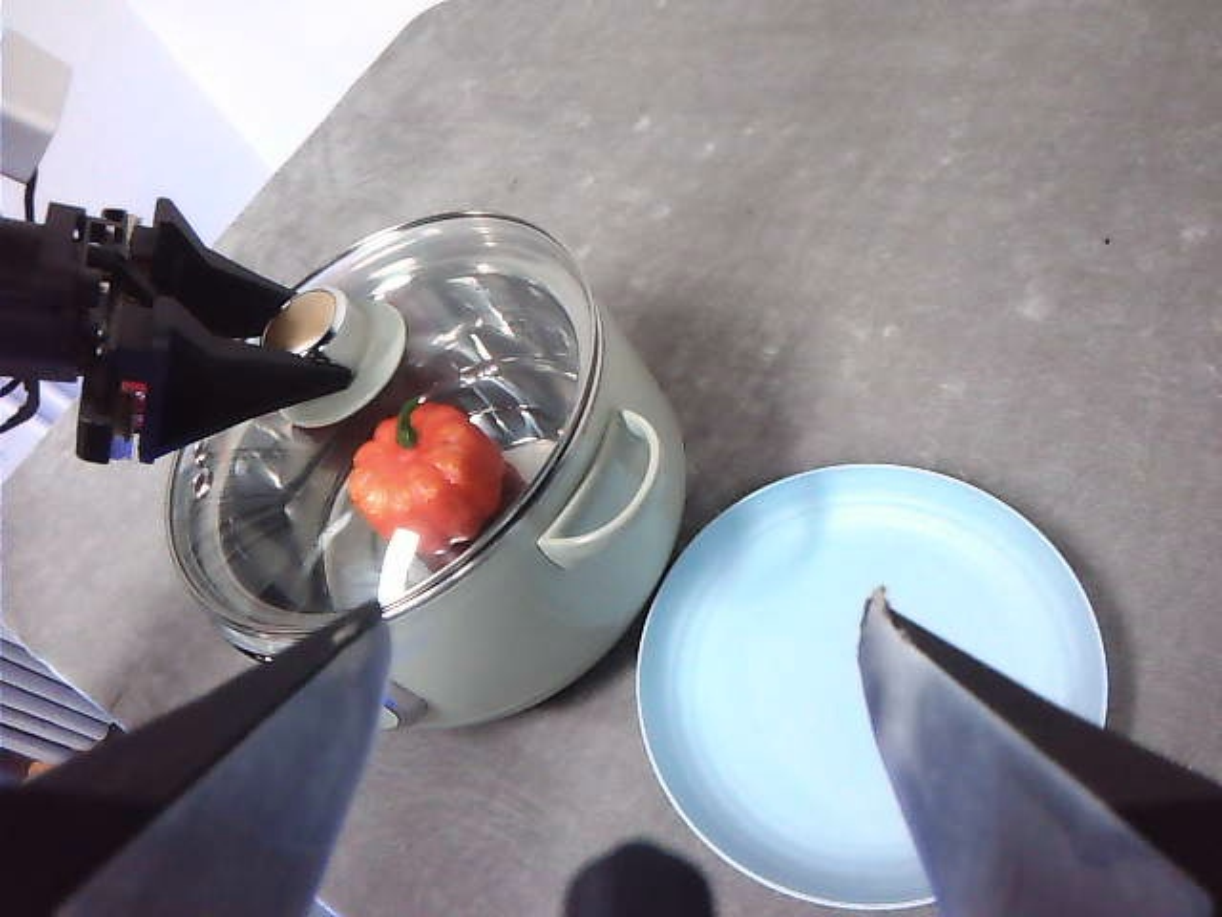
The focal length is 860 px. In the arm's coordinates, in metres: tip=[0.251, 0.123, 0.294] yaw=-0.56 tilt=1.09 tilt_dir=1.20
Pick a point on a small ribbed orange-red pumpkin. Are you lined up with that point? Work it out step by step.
Small ribbed orange-red pumpkin: pixel (424, 476)
Spot straight below the gripper: below the picture
Error right in the picture ≈ -0.166 m
Error up in the picture ≈ 0.198 m
Picture right, in the arm's axes = (cos(yaw), sin(yaw)) = (cos(-0.56), sin(-0.56)) = (0.847, -0.531)
Picture up, in the arm's axes = (-sin(yaw), cos(yaw)) = (0.531, 0.847)
Move = error right × picture right + error up × picture up = -0.166 × (0.847, -0.531) + 0.198 × (0.531, 0.847) = (-0.035, 0.256) m
Target = tip + move = (0.251, 0.123) + (-0.035, 0.256) = (0.216, 0.379) m
Length of the move = √((-0.035)² + 0.256²) = 0.258 m
Lined up (within 0.02 m)? 0.258 ≥ 0.02, so no
